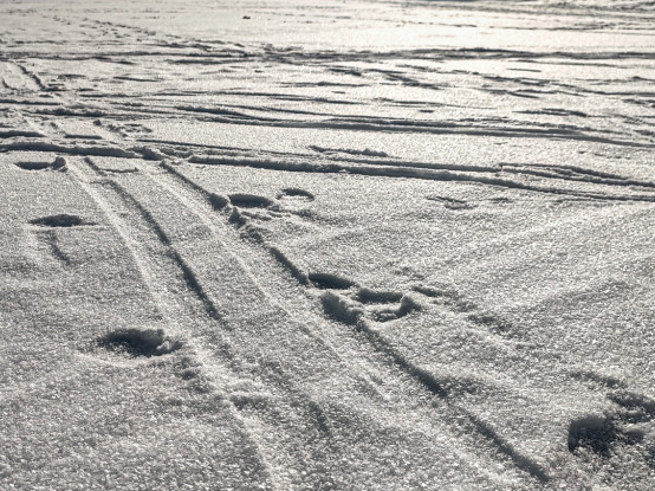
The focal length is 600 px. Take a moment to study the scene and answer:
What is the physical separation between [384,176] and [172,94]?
2789 mm

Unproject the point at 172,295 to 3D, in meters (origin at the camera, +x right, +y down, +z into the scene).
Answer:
(-0.50, 0.16, 1.89)

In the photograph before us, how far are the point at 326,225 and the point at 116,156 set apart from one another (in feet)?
5.20

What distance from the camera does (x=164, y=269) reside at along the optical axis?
6.79 feet

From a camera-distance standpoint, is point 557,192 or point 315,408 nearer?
point 315,408

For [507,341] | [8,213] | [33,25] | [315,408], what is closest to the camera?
[315,408]

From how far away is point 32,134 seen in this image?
3.86m

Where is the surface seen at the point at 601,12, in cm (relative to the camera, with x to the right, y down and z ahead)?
(610, -512, 1433)

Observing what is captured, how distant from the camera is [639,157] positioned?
3399 mm

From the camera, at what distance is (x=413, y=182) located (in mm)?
3007

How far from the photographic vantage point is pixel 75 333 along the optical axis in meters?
1.66

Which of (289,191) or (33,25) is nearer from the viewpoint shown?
(289,191)

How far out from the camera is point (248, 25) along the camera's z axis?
1201cm

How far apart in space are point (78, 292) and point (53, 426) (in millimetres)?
677

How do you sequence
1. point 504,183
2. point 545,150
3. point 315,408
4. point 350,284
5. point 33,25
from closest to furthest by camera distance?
point 315,408
point 350,284
point 504,183
point 545,150
point 33,25

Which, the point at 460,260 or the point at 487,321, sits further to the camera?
the point at 460,260

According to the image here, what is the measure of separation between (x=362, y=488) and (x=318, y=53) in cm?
711

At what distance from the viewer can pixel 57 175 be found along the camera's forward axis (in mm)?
3051

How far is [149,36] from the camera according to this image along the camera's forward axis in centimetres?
966

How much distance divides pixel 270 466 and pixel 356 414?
26 centimetres

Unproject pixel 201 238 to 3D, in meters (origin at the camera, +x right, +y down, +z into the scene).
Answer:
(-0.49, -0.02, 2.33)

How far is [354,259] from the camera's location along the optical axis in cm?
216

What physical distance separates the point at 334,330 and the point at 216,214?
1.06 meters
